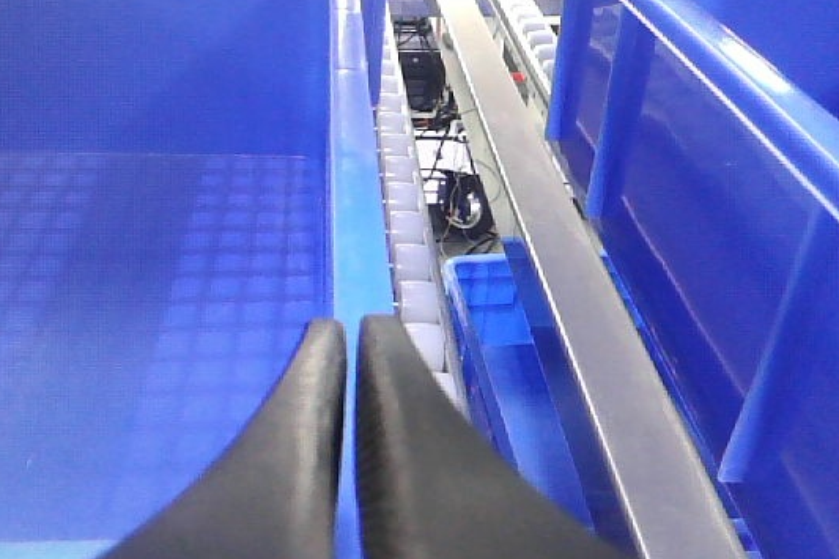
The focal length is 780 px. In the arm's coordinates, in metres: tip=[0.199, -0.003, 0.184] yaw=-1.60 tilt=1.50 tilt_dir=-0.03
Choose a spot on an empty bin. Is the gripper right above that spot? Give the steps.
Empty bin: at (107, 227)
Going straight down, the gripper lands: below the picture
Error right in the picture: about -0.143 m
Error up in the picture: about 0.323 m
Picture right, in the arm's axes = (cos(yaw), sin(yaw)) = (cos(-1.60), sin(-1.60)) = (-0.029, -1.000)
Picture up, in the arm's axes = (-sin(yaw), cos(yaw)) = (1.000, -0.029)
Move = error right * picture right + error up * picture up = -0.143 * (-0.029, -1.000) + 0.323 * (1.000, -0.029) = (0.327, 0.134) m
New position = tip + move = (0.199, -0.003) + (0.327, 0.134) = (0.526, 0.131) m
Distance to move = sqrt(0.327^2 + 0.134^2) = 0.353 m
Lined up (within 0.02 m)? 0.353 >= 0.02, so no
